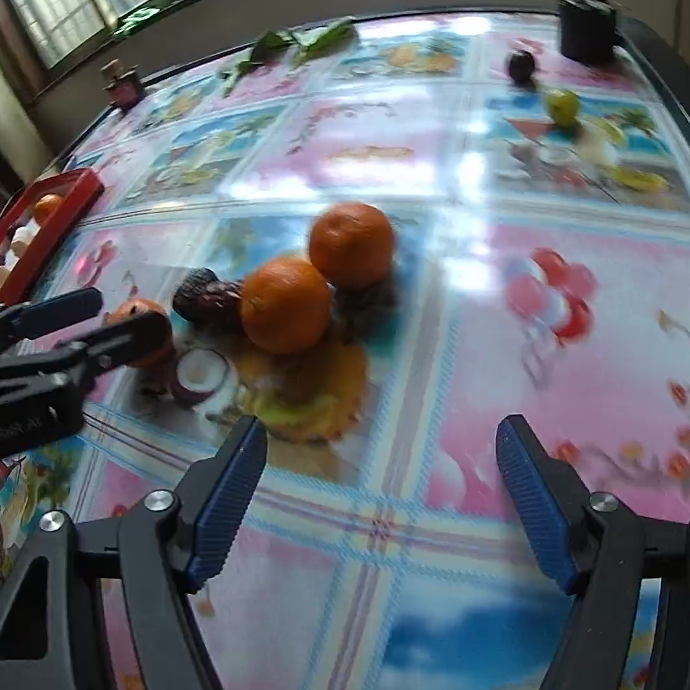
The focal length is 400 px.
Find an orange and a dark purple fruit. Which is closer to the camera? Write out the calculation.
Orange: pixel (353, 237), depth ≈ 14.8 cm
Dark purple fruit: pixel (522, 61), depth ≈ 23.9 cm
Depths: 14.8 < 23.9
Closer: orange
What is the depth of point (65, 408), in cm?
9.4
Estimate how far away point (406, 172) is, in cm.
21.1
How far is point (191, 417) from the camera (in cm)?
15.4
